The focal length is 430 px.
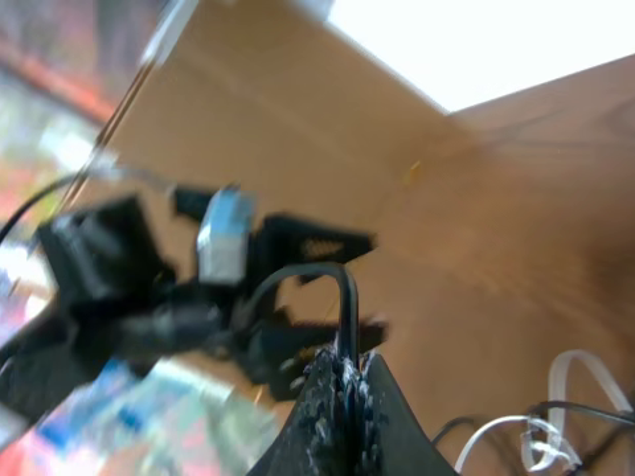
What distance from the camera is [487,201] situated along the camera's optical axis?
2.101 ft

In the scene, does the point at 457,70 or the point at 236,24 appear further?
the point at 236,24

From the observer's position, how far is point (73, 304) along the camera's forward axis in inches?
12.14

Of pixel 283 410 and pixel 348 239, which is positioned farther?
pixel 283 410

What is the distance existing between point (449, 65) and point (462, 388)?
0.602 metres

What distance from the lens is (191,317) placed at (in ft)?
0.979

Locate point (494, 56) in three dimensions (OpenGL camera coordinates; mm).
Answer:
(294, 303, -692)

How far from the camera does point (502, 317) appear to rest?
0.482 metres

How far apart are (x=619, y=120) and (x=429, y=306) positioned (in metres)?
0.341

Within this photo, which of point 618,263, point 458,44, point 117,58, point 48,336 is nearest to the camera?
point 48,336

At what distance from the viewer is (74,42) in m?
0.863

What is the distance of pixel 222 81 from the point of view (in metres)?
0.907

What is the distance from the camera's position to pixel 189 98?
2.954ft

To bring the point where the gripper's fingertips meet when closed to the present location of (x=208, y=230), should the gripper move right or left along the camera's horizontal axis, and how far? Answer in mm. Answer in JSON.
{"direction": "left", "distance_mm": 67}

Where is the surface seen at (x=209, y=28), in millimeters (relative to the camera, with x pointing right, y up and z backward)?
(-220, 432, -891)

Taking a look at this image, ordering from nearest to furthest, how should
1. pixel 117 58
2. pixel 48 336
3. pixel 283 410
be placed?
pixel 48 336 → pixel 117 58 → pixel 283 410

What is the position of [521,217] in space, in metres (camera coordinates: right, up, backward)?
(0.267, 0.027, -0.543)

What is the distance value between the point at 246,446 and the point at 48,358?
0.826 meters

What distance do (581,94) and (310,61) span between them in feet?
1.831

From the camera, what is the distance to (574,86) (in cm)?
58.8

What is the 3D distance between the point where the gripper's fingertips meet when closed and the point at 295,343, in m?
0.166

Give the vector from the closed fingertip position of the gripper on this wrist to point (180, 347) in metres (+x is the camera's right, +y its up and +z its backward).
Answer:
(-0.101, -0.042, -0.213)

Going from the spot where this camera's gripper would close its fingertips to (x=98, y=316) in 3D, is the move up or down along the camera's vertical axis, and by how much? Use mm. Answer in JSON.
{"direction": "down", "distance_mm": 23}

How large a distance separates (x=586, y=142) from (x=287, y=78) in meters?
0.621

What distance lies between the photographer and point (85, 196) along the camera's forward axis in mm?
891

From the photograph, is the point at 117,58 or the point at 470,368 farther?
the point at 117,58

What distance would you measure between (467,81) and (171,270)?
71.5 centimetres
